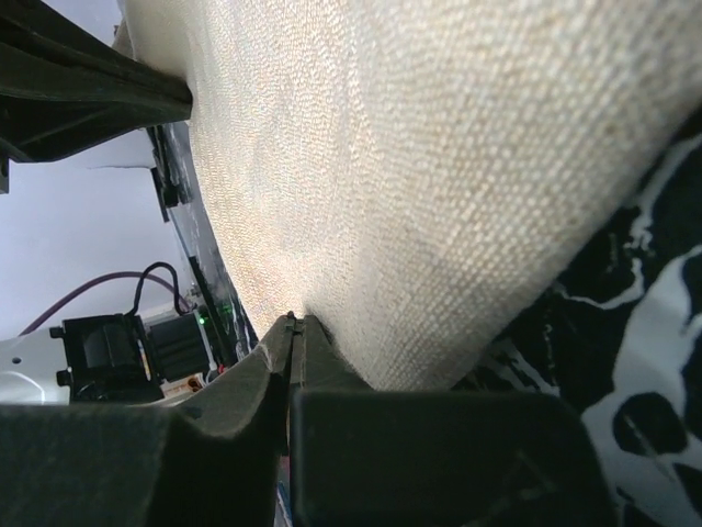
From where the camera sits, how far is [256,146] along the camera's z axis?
150 mm

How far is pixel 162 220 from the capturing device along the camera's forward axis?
0.70 metres

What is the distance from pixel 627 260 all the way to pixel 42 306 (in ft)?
2.66

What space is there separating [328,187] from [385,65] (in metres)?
0.04

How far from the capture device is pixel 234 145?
0.17 meters

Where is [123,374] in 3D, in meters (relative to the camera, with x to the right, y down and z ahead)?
(-0.202, 0.099, 0.406)

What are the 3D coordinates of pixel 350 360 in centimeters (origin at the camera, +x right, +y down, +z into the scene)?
(0.0, 2.4, 11.9)

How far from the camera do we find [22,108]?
0.19m

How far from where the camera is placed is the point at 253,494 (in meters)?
0.07

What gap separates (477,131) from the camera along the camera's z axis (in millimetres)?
58

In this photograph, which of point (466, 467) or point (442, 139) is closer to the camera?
point (466, 467)

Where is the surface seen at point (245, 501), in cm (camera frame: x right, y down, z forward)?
(-1.4, 3.1, 6.1)

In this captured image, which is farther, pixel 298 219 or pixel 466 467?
pixel 298 219

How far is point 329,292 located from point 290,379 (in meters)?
0.03

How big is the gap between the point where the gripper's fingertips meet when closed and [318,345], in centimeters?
3.7

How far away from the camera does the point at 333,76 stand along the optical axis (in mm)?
96

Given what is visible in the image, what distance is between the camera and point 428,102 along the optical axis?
2.56 inches

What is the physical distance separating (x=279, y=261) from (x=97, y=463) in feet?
0.42

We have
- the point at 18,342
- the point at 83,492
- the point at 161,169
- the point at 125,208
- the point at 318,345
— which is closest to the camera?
the point at 83,492

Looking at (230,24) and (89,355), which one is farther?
(89,355)

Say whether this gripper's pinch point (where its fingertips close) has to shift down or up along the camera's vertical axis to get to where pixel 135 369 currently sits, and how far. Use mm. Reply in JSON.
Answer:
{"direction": "down", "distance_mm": 77}

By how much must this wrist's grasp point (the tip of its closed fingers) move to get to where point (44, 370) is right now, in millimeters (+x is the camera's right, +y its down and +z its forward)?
(-240, 71, 231)

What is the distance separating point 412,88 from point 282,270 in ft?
0.32

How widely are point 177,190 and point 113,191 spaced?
232 mm

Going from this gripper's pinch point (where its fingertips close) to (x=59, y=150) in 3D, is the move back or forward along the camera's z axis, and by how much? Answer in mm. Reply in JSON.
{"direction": "forward", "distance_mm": 71}

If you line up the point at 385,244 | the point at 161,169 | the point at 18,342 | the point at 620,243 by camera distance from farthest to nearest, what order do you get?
the point at 161,169 → the point at 18,342 → the point at 385,244 → the point at 620,243

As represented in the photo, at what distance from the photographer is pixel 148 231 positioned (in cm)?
69.9
